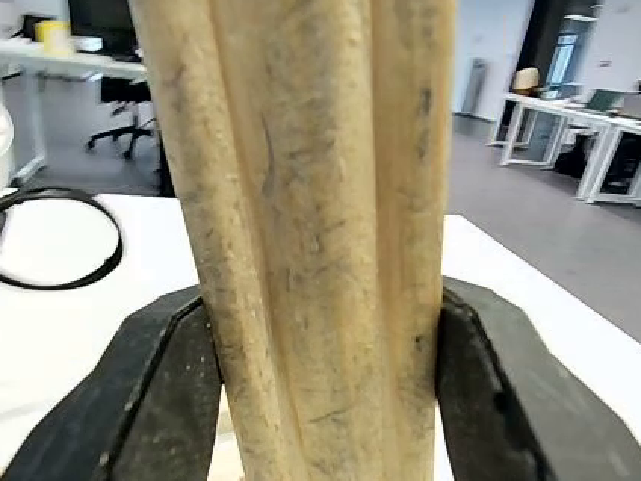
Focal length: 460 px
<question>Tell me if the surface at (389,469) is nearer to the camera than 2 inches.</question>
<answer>no</answer>
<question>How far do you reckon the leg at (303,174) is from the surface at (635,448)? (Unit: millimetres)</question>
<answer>56 millimetres</answer>
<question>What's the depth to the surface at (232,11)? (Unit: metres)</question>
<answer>0.067 metres</answer>
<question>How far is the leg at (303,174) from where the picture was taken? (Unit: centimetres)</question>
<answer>7.1 centimetres</answer>
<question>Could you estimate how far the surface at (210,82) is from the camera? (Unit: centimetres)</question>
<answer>6.9 centimetres</answer>
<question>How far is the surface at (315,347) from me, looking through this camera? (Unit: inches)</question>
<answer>3.2 inches</answer>
